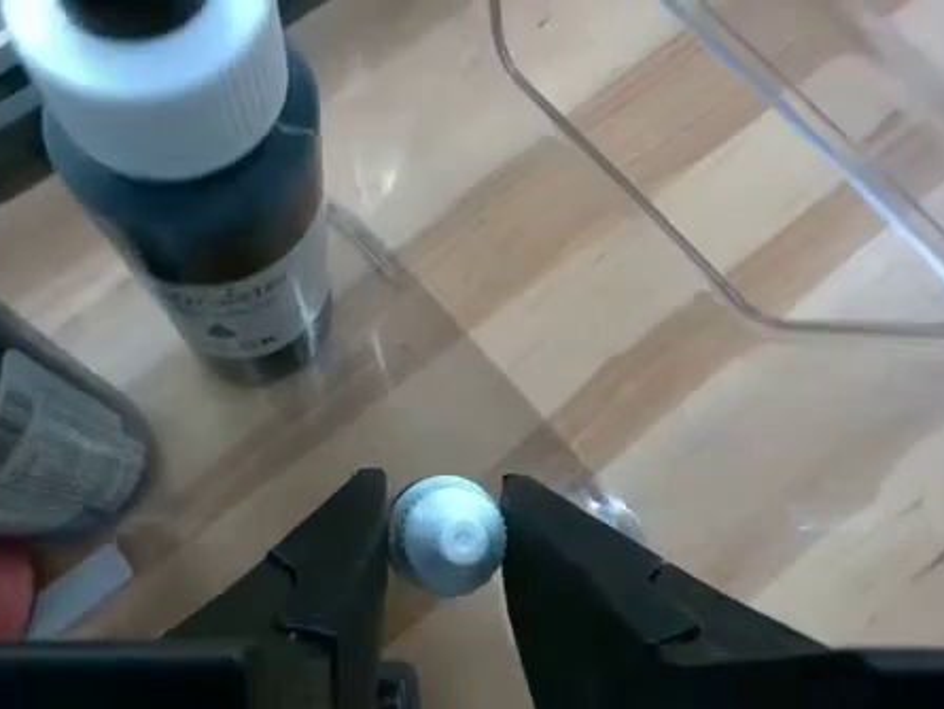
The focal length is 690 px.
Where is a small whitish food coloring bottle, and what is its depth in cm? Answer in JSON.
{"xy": [448, 529], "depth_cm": 9.9}
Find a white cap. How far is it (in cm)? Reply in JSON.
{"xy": [181, 102], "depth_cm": 7.6}
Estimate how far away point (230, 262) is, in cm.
10.3
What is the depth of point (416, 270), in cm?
16.7
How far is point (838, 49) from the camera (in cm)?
19.0
